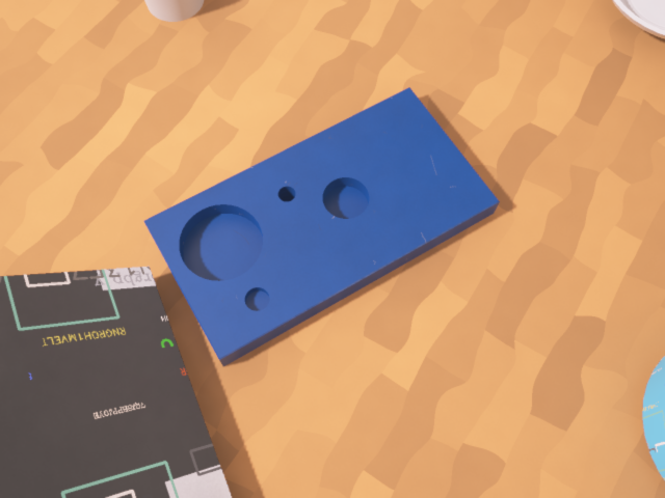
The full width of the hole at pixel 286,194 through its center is 0.3 inches.
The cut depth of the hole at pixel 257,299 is 0.2 inches.
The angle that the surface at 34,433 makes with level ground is 38°.
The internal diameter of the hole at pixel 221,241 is 1.5 inches.
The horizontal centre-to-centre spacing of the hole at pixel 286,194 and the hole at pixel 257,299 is 2.1 inches.
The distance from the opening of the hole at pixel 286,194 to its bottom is 0.4 inches.
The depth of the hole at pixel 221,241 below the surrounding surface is 0.4 inches.
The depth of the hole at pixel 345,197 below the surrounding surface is 0.3 inches.
